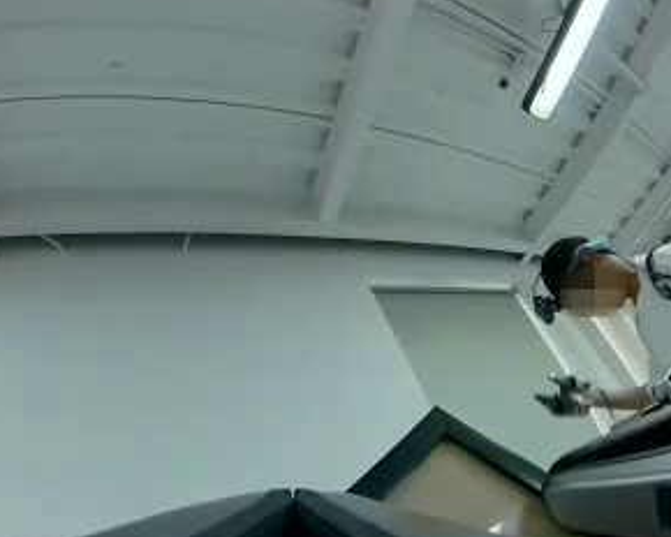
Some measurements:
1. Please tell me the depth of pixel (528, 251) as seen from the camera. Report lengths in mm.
2777 millimetres
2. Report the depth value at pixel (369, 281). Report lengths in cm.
202.2 centimetres
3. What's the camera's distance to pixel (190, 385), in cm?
119.9 centimetres
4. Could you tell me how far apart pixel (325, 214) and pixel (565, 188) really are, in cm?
193.1 centimetres
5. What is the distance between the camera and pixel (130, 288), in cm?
145.1 centimetres
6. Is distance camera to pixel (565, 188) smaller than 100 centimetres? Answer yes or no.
no
